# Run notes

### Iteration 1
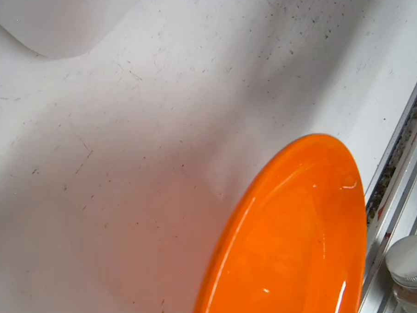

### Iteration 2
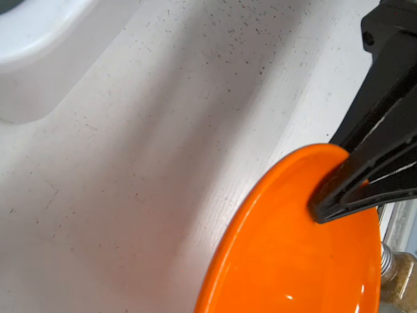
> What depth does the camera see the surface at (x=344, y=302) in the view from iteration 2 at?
174 mm.
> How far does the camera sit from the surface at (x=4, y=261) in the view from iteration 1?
159 mm.
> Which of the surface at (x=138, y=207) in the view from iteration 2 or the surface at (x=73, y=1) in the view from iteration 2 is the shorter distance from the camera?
The surface at (x=73, y=1) in the view from iteration 2.
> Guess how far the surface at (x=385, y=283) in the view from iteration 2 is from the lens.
274 mm.
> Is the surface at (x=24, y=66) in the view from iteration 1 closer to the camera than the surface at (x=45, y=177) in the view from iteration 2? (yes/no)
Yes.
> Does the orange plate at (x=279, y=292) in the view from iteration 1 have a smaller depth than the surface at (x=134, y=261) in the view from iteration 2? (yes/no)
Yes.
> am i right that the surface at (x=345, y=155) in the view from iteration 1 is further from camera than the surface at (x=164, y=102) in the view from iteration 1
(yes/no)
No.
